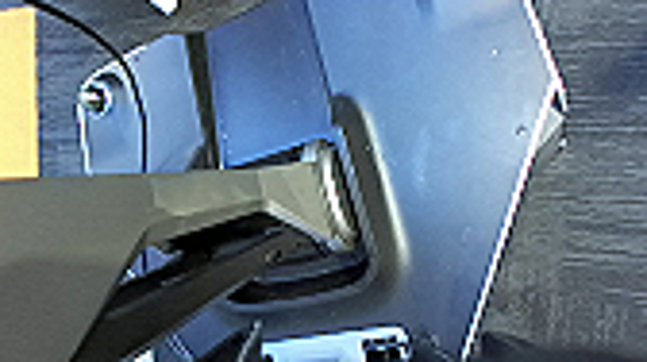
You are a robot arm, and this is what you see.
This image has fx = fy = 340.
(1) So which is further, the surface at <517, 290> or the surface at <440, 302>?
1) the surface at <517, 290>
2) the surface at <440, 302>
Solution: 1)
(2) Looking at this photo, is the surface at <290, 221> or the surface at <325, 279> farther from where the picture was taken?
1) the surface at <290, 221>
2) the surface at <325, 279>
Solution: 2)
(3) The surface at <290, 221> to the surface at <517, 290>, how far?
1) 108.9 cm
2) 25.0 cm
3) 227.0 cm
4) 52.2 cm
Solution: 4)
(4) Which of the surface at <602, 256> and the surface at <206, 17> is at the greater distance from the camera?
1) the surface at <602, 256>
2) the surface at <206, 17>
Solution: 2)
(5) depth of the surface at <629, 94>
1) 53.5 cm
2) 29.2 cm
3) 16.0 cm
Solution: 1)
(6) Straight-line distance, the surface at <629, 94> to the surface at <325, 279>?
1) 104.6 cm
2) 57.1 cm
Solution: 2)
